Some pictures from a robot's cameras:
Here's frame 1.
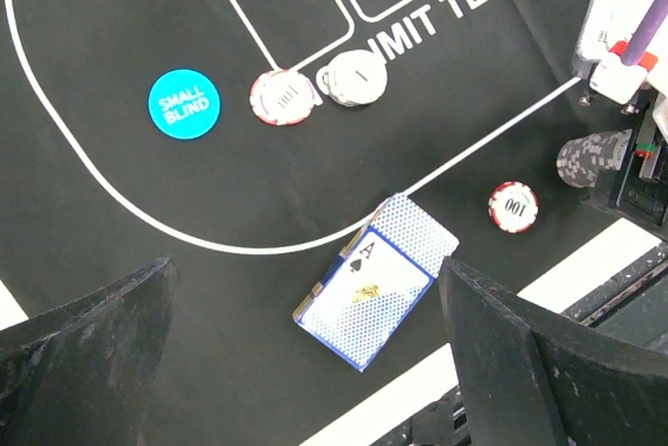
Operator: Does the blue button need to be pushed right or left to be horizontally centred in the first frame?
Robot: Right.
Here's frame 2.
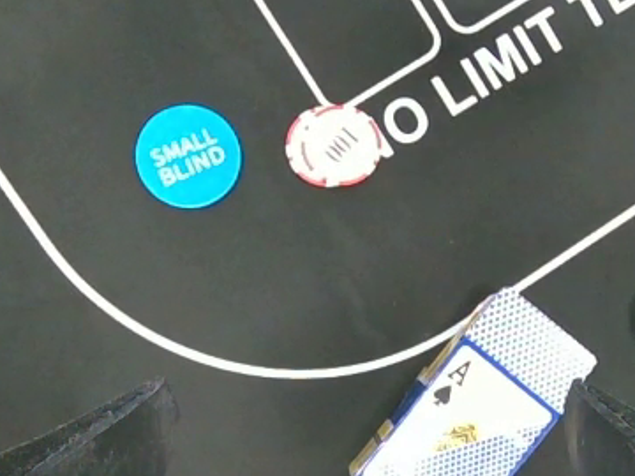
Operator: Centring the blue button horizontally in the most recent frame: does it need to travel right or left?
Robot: Right.
